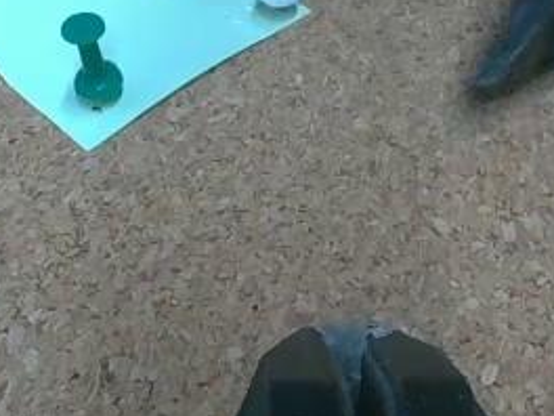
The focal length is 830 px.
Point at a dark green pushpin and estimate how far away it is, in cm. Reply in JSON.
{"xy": [99, 80], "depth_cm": 13.3}
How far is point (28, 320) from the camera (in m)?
0.111
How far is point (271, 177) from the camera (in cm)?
12.5
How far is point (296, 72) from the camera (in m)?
0.139
